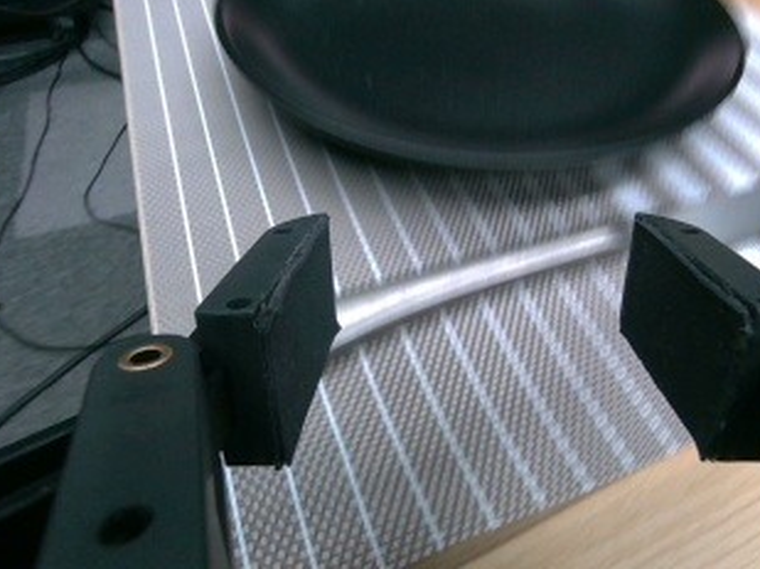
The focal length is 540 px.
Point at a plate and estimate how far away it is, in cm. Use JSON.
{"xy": [478, 72], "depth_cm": 22.8}
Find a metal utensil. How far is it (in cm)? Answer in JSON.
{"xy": [734, 217], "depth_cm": 18.2}
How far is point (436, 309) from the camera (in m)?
0.157
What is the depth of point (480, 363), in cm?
14.7
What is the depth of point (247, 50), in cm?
19.8
